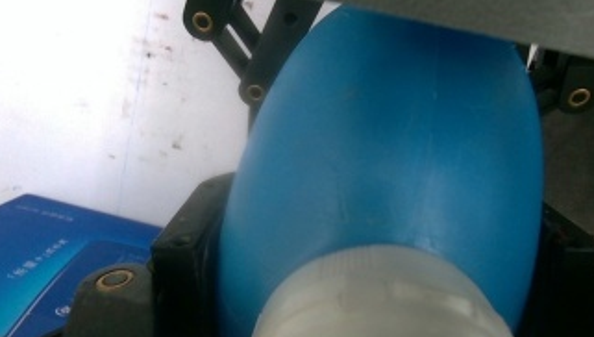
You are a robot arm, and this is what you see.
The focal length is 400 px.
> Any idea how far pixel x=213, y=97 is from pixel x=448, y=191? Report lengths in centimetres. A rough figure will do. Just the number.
29
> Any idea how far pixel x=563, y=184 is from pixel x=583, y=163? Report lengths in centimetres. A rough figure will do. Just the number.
3
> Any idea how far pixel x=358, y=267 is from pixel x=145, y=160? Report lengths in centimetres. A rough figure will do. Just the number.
33
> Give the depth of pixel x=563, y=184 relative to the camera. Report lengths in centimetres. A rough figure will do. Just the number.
40
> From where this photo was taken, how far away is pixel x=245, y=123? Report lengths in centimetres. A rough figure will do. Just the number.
34
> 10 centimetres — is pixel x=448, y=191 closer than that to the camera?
yes
